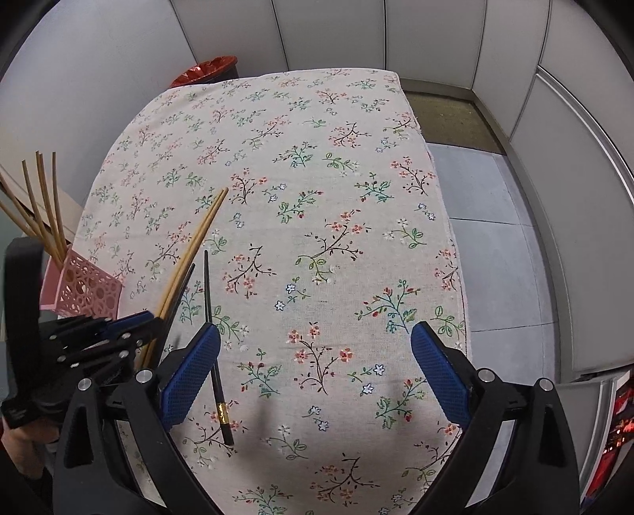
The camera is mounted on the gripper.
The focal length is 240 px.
Question: Please tell me the depth of pixel 340,390 as seen from the camera. [centimeters] Roughly is fine. Spell it out.
Answer: Seventeen centimetres.

Question: Find the distance between pixel 340,390 and pixel 325,358. [centimeters] Roughly is fine. Spell it out.
Answer: Three centimetres.

Question: Which one is farther, camera-wise: pixel 375,226 or pixel 325,358?
Answer: Pixel 375,226.

Question: What's the camera's distance to pixel 212,452 in centimeters? Roughly is fine. Spell it out.
Answer: Fifteen centimetres.

Question: Please identify which of pixel 431,106 and pixel 306,250 is nearest the camera.
Answer: Pixel 306,250.

